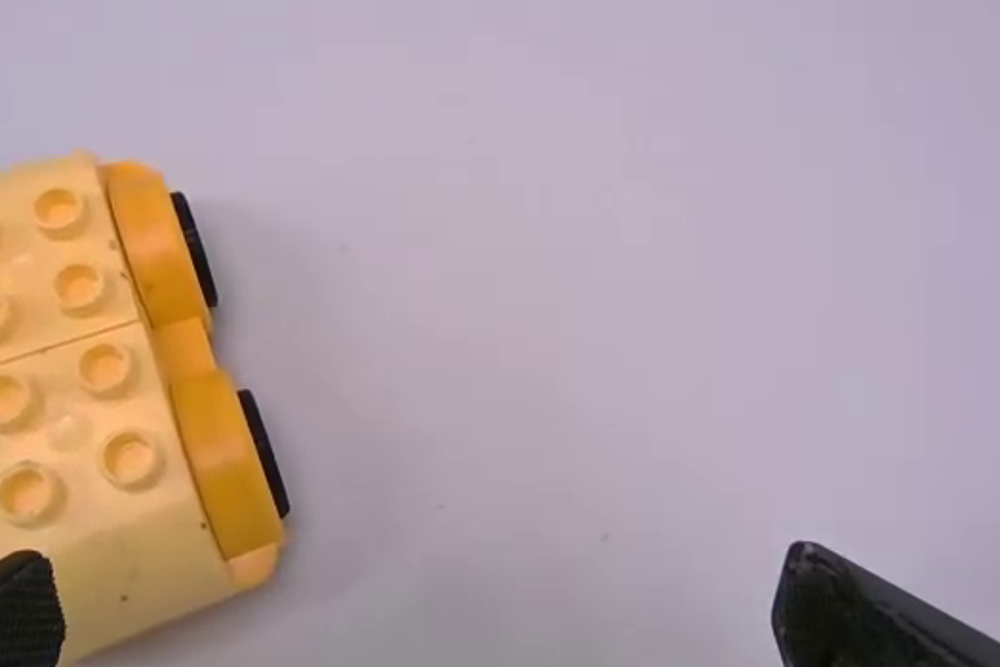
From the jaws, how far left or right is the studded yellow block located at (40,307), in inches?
2.6 in to the left

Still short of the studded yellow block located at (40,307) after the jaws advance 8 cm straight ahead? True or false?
false

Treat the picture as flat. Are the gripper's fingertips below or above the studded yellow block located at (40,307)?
below

